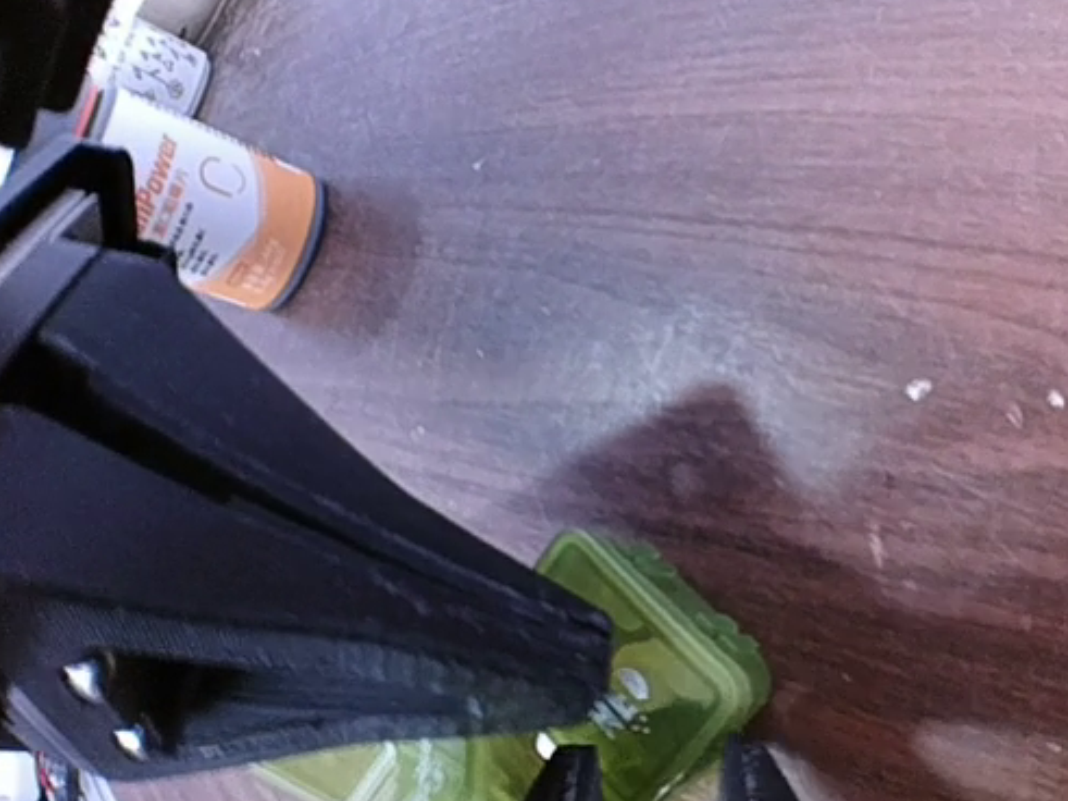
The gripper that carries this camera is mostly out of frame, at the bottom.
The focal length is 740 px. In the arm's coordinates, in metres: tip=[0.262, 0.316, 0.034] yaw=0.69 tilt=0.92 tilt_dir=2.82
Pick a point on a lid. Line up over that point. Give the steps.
Lid: at (692, 680)
Going straight down, the gripper lands at: (677, 769)
Error right in the picture: about 0.002 m
Error up in the picture: about 0.014 m
Picture right, in the arm's axes = (cos(yaw), sin(yaw)) = (cos(0.69), sin(0.69)) = (0.771, 0.637)
Picture up, in the arm's axes = (-sin(yaw), cos(yaw)) = (-0.637, 0.771)
Move = error right * picture right + error up * picture up = 0.002 * (0.771, 0.637) + 0.014 * (-0.637, 0.771) = (-0.007, 0.012) m
Target = tip + move = (0.262, 0.316) + (-0.007, 0.012) = (0.255, 0.328) m
Length of the move = sqrt((-0.007)^2 + 0.012^2) = 0.014 m
Lined up before the move (within 0.02 m)? 0.014 < 0.02, so yes
